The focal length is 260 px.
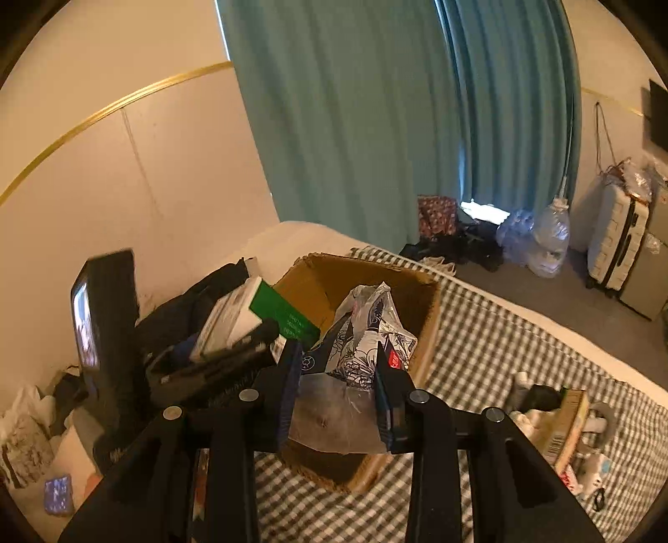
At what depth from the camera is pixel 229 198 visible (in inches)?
25.34

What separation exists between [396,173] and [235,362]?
1227 mm

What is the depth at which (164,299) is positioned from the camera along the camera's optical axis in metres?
0.590

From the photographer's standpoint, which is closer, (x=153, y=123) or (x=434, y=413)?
(x=434, y=413)

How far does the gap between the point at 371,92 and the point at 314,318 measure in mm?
971

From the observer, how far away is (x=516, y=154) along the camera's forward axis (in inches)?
51.41

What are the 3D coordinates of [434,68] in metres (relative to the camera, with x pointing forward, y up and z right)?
(1.088, 1.295, 0.608)

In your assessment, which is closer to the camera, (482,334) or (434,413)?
(434,413)

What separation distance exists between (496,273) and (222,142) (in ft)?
4.703

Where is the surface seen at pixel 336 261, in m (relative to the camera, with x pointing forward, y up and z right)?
(0.375, 0.026, 0.002)

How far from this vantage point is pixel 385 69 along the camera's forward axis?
33.80 inches

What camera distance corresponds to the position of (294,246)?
680mm

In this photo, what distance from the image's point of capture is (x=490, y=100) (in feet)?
3.918

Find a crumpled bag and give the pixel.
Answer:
(355, 368)

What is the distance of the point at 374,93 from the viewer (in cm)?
87.6

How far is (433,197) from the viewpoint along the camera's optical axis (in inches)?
60.69

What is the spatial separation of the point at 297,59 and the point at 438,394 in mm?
987
